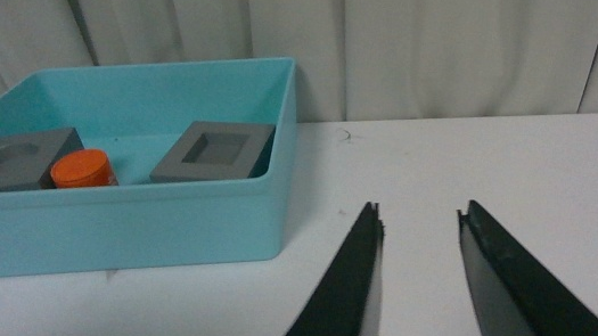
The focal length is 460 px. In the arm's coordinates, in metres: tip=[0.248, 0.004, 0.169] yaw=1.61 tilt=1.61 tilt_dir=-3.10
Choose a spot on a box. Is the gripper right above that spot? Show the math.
Box: at (147, 224)
Spot straight below the gripper: below the image
Gap right in the image: about -0.196 m
Gap up in the image: about 0.211 m
Image right, in the arm's axes = (cos(yaw), sin(yaw)) = (cos(1.61), sin(1.61)) = (-0.039, 0.999)
Image up, in the arm's axes = (-sin(yaw), cos(yaw)) = (-0.999, -0.039)
Move = gap right * image right + gap up * image up = -0.196 * (-0.039, 0.999) + 0.211 * (-0.999, -0.039) = (-0.203, -0.204) m
New position = tip + move = (0.248, 0.004) + (-0.203, -0.204) = (0.045, -0.200) m
Length of the move = sqrt((-0.203)^2 + (-0.204)^2) = 0.288 m
Lined up (within 0.02 m)? 0.288 >= 0.02, so no
